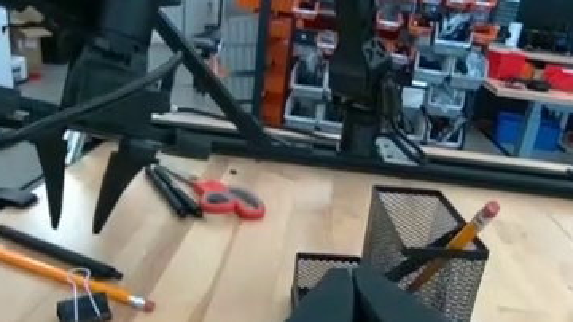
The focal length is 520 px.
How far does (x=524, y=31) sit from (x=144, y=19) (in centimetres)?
363.4

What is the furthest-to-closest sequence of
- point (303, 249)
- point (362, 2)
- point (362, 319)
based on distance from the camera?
1. point (362, 2)
2. point (303, 249)
3. point (362, 319)

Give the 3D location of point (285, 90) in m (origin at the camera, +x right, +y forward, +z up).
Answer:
(-0.002, 2.276, 0.305)

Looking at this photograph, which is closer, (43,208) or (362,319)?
(362,319)

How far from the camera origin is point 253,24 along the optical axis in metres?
2.367

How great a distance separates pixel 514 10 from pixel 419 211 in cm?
354.7

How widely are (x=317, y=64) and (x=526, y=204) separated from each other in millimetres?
1542

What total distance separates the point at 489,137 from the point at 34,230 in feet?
10.938

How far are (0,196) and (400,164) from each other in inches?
18.60

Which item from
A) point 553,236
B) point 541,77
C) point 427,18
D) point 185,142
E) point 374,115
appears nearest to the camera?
point 185,142

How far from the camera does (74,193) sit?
0.547m

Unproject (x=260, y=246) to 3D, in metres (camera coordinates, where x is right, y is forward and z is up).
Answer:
(-0.024, 0.478, -0.080)

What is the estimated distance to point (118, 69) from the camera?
0.391 m

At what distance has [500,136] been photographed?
331.6 cm

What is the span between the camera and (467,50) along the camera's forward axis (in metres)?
1.986

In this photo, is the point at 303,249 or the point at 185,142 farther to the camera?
the point at 303,249

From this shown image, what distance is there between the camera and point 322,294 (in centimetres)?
8.7

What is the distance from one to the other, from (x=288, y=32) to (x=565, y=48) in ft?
7.468

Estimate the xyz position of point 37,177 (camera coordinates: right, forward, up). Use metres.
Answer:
(-0.274, 0.573, -0.019)

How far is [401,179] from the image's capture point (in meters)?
0.688

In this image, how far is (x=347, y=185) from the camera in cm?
65.0

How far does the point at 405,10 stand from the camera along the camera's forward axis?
1.995 m

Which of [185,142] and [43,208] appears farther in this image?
[43,208]
